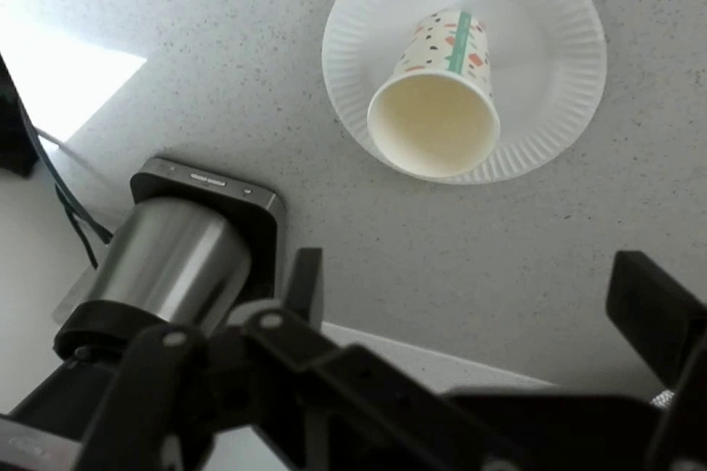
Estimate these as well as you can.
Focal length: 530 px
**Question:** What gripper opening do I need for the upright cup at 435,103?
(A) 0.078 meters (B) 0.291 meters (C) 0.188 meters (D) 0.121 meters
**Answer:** (A)

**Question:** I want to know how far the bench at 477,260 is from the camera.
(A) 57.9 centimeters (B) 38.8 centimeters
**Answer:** (A)

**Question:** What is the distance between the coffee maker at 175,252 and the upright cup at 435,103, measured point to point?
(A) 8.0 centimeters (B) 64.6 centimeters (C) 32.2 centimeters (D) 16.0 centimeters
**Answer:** (C)

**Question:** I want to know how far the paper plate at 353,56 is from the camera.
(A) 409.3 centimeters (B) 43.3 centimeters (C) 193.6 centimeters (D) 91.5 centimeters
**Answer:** (B)

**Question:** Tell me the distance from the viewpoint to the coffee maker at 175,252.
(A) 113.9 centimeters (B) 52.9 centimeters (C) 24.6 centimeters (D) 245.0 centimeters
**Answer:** (B)

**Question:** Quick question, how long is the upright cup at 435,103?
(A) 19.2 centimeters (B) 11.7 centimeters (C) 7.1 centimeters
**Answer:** (B)

